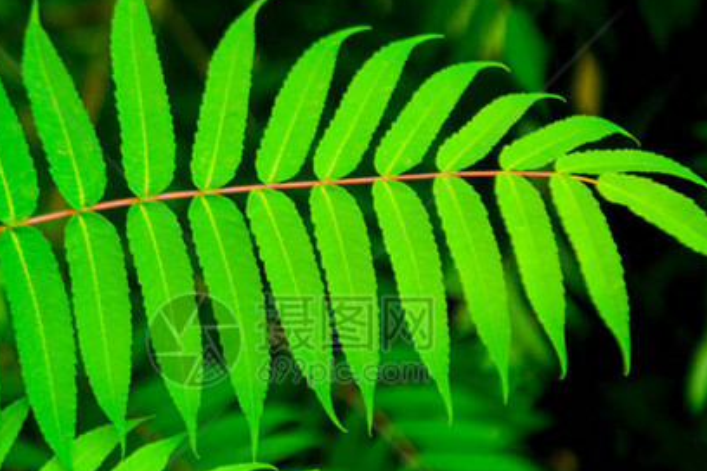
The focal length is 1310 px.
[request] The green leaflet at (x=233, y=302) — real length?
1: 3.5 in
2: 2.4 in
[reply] 1
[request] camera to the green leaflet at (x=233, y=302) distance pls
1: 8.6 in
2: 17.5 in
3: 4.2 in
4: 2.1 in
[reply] 2
